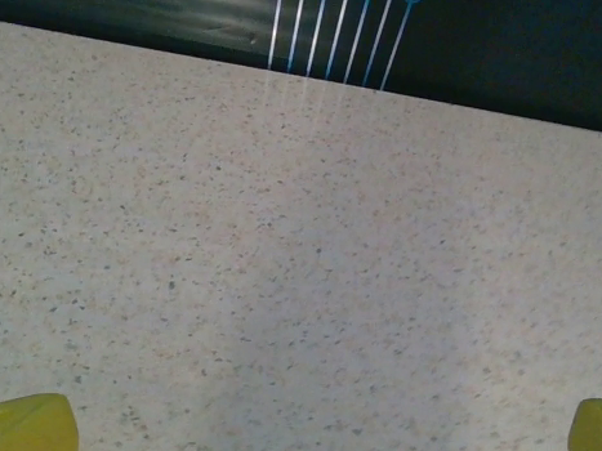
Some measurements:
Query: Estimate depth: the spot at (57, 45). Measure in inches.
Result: 17 inches
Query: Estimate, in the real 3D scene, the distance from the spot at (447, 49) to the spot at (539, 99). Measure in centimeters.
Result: 12 centimeters
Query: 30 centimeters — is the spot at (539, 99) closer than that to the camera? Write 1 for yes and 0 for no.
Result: 0
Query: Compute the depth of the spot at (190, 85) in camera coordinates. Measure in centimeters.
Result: 43 centimeters
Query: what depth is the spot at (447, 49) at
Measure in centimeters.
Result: 47 centimeters
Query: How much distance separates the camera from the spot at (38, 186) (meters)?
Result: 0.32 meters
